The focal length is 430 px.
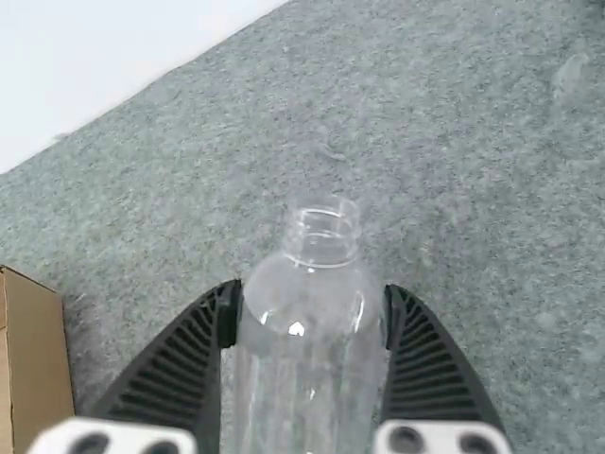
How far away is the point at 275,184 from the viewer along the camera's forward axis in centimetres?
31.4

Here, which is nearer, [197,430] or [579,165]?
[197,430]

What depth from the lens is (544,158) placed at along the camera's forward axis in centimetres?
26.2

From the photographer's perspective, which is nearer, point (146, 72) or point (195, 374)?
point (195, 374)

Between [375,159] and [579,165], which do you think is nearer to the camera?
[579,165]

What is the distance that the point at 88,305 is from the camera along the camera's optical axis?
1.012 feet

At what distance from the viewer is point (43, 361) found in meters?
0.258

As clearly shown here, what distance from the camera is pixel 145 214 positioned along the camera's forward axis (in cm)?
33.9

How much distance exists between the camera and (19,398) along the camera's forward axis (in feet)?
0.736

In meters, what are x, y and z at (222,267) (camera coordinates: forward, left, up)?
(0.291, 0.060, -0.027)

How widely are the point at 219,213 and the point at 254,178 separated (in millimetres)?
38

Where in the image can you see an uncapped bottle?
(320, 237)

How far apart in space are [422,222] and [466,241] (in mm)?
29

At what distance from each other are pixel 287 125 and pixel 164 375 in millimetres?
276

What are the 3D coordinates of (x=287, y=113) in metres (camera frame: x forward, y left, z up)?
(0.351, 0.019, 0.095)

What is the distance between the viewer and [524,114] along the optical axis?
0.282 metres

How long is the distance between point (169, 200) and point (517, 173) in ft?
0.823

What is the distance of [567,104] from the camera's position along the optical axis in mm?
277
